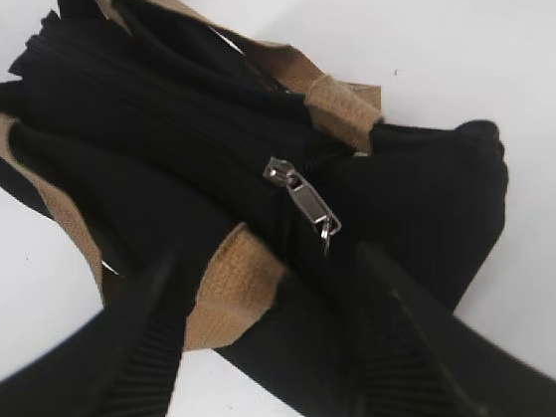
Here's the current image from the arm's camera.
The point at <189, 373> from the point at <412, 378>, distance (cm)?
28.8 cm.
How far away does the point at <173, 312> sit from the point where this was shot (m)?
0.106 m.
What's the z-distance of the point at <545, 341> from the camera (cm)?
30.0 cm.
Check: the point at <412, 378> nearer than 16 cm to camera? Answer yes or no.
Yes.
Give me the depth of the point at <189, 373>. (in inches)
13.4 in.
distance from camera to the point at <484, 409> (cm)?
6.2 cm.
